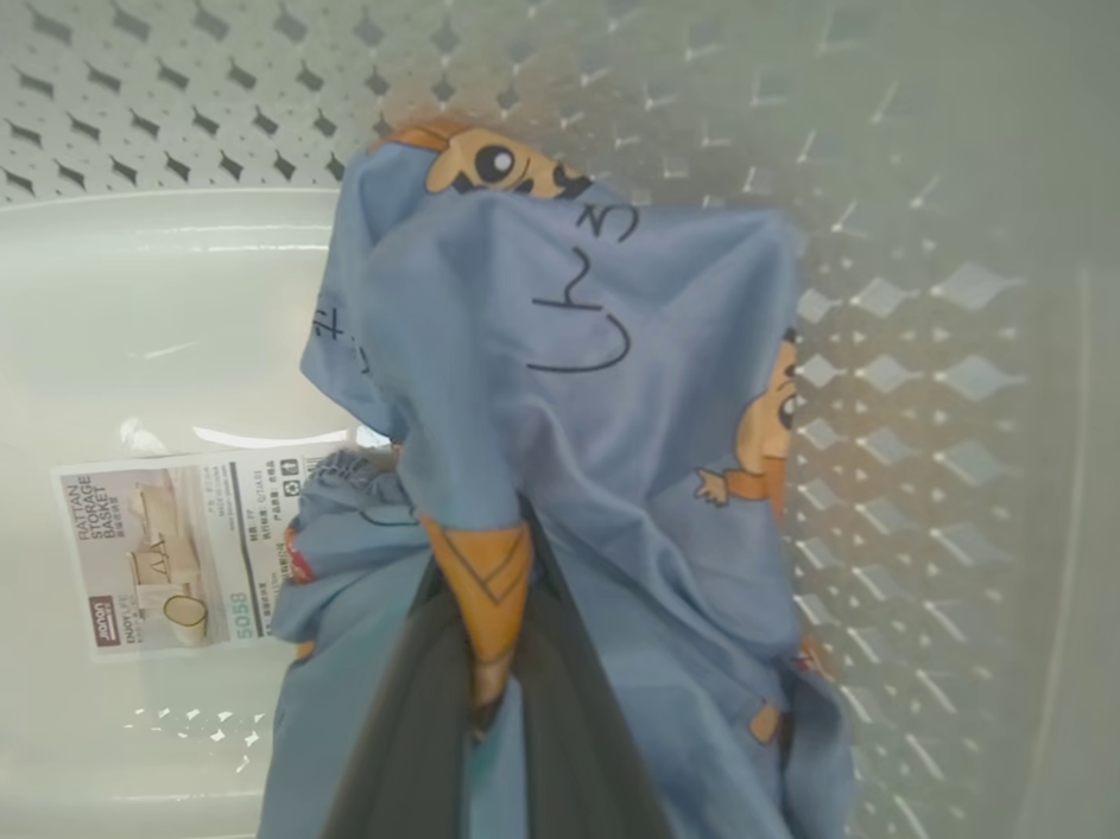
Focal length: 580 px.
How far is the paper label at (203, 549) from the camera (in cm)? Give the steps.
Actual span ≈ 5.5 cm
Opposite edges: (195, 454), (212, 646)
Span in the image = √((212 - 195)² + (646 - 454)²) = 193 px
Distance from the camera = focal length · actual span / span in the image = 580 · 5.5 / 193 = 16.5 cm
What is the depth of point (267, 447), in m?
0.154
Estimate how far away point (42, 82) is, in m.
0.089
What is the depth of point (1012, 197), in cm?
7.2
